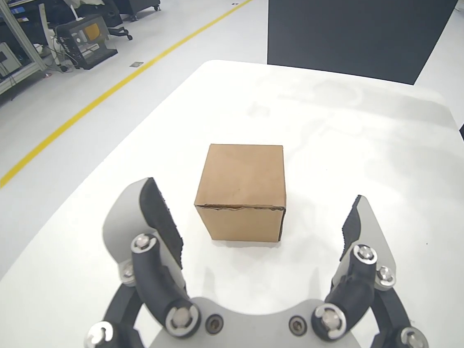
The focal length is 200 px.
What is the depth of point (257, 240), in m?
0.23
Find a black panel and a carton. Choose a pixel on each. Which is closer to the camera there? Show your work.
Black panel: pixel (353, 21), depth ≈ 77.9 cm
Carton: pixel (242, 192), depth ≈ 18.1 cm
Comparison: 18.1 < 77.9
Answer: carton
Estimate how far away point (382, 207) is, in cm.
26.2
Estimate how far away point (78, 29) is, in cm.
187.7
